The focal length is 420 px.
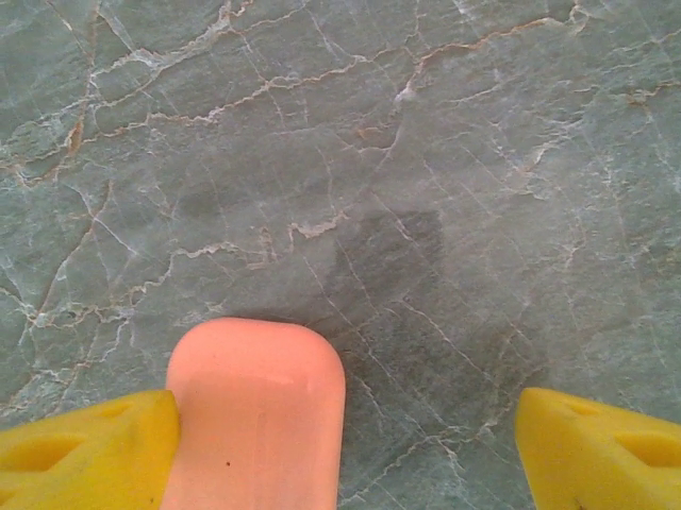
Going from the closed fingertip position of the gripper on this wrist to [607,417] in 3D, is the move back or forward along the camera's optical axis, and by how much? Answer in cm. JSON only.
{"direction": "back", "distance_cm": 1.9}

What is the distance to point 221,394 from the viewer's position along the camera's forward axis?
97 millimetres

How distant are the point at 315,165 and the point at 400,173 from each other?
2.3 centimetres

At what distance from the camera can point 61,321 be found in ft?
0.392

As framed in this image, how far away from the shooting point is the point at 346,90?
0.369 feet

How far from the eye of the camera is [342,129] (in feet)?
0.369

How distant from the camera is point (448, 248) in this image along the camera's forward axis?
0.360ft

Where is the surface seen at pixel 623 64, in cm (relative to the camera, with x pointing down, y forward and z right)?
(-4.8, 10.6, 7.2)

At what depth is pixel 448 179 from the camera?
0.110 m

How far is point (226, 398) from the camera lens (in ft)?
0.318

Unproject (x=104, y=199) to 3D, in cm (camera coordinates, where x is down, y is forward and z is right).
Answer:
(-1.5, 11.8, -6.9)

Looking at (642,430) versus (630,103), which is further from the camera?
(630,103)

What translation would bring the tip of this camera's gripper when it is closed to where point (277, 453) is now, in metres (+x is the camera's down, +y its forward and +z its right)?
(0.012, 0.003, -0.016)

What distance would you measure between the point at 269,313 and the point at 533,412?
0.223ft

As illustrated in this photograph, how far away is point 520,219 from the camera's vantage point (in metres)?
0.108

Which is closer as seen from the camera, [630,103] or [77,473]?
[77,473]

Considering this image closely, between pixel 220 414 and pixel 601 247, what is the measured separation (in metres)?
0.103

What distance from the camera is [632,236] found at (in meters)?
0.105

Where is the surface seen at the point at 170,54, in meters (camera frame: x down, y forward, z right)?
(-0.056, 0.117, -0.049)

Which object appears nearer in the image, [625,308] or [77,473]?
[77,473]

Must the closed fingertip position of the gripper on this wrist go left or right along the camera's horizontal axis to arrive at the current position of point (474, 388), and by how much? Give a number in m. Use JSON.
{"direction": "right", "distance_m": 0.034}

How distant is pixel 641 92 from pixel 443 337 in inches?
3.18

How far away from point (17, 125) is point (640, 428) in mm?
169

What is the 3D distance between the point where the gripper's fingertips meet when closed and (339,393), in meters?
0.011

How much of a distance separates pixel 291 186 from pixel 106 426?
0.227 feet
